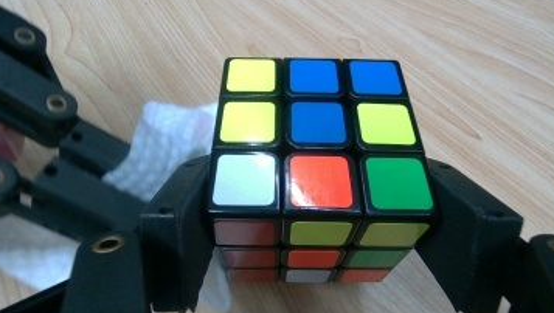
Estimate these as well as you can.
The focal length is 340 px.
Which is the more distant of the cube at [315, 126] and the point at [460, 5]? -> point at [460, 5]
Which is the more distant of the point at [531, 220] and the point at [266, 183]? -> point at [531, 220]
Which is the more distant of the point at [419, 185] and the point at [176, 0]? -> point at [176, 0]
